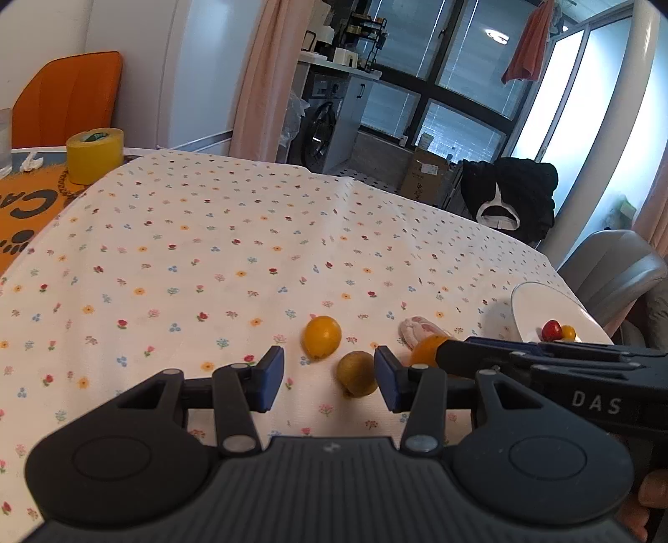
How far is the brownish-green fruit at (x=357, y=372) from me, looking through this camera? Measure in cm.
17.4 cm.

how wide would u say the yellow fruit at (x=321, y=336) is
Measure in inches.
1.1 in.

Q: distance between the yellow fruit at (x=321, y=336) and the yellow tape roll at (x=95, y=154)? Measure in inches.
13.0 in.

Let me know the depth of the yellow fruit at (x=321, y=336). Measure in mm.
189 mm.

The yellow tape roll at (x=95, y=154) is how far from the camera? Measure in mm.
260 mm.

